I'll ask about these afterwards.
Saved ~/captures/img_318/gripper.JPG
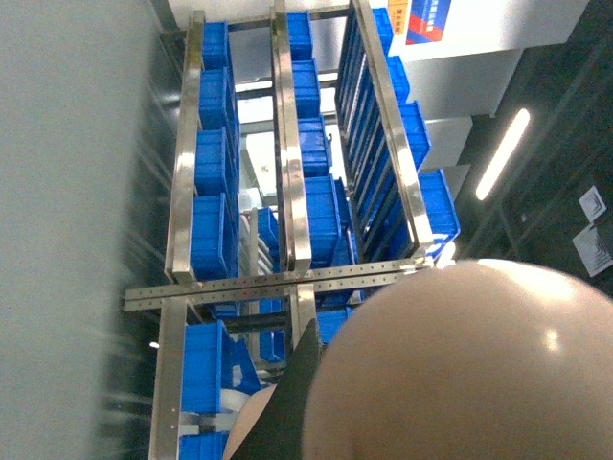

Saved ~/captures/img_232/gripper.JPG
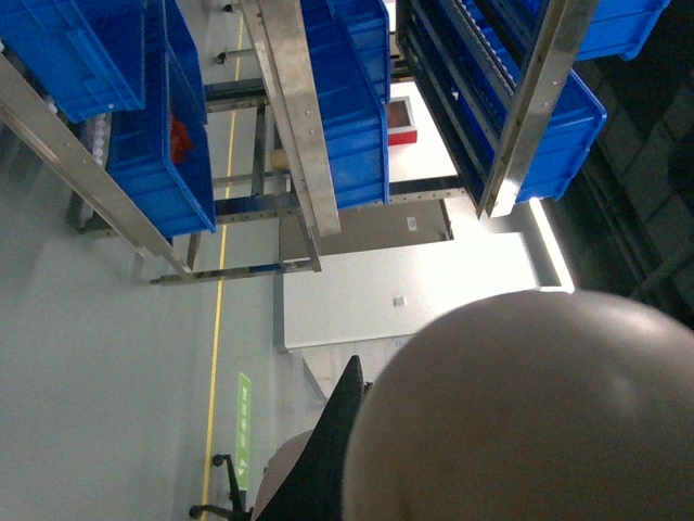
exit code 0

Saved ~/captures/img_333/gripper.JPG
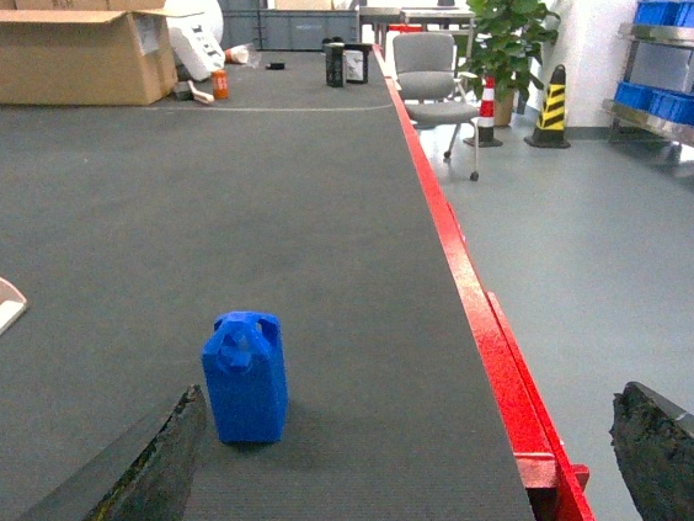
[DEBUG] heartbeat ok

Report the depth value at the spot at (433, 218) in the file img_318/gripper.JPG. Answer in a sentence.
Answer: The depth of the spot at (433, 218) in the file img_318/gripper.JPG is 182 centimetres.
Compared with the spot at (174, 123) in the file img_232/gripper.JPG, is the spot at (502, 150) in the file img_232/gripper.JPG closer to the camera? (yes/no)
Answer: yes
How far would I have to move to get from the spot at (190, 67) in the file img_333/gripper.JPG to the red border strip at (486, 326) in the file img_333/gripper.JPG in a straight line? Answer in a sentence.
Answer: The distance from the spot at (190, 67) in the file img_333/gripper.JPG to the red border strip at (486, 326) in the file img_333/gripper.JPG is 168 centimetres.
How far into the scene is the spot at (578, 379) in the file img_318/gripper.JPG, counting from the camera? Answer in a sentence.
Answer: The spot at (578, 379) in the file img_318/gripper.JPG is at a depth of 6 centimetres.
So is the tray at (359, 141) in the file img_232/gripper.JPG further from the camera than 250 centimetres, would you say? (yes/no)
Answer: no
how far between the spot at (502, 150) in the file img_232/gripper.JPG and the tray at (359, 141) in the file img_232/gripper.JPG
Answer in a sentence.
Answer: Measured point to point, the spot at (502, 150) in the file img_232/gripper.JPG and the tray at (359, 141) in the file img_232/gripper.JPG are 39 centimetres apart.
